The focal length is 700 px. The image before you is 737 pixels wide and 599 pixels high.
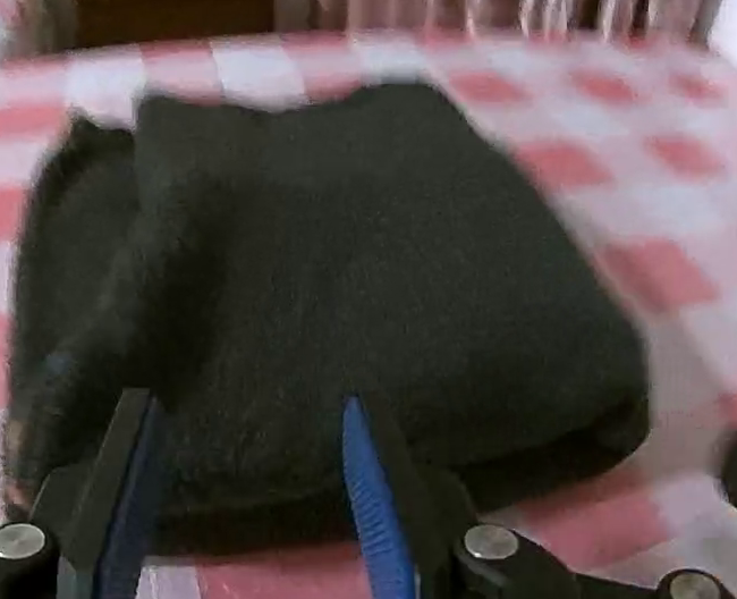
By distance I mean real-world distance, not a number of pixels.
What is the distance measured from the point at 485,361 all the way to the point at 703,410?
148 mm

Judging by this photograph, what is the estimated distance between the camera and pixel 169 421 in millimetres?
170

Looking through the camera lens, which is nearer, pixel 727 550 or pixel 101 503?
pixel 101 503

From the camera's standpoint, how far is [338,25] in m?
1.532

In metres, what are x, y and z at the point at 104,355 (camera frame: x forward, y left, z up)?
(0.167, 0.066, -0.015)

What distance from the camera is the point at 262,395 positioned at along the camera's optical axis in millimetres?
180

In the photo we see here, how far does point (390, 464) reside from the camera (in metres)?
0.096

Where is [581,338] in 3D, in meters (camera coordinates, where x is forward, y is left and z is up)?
(0.199, -0.063, -0.012)

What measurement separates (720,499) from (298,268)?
0.187 meters

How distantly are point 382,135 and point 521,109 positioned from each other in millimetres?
202

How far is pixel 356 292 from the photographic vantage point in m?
0.209

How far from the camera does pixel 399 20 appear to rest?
1.286 m

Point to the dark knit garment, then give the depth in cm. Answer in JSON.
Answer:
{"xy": [325, 294], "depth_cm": 20.8}

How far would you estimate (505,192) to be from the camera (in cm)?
26.2

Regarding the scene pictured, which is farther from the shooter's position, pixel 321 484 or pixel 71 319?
pixel 71 319

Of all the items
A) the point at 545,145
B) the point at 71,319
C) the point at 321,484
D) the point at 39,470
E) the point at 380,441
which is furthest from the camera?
the point at 545,145

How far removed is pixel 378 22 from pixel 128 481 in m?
1.421

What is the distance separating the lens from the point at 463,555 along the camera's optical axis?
0.079 metres
